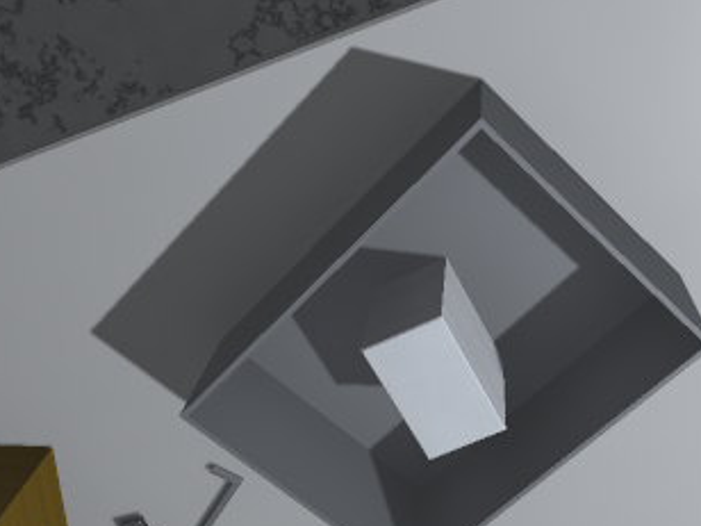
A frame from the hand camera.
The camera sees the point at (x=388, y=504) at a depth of 415 mm.
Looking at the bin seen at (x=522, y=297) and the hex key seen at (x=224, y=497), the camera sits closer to the bin.
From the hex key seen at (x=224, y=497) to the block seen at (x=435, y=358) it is 175 mm.
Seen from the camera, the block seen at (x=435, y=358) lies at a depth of 341 mm.
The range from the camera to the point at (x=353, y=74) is 358 mm.
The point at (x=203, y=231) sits 399 mm from the camera.
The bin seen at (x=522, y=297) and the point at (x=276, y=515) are 185 mm apart.
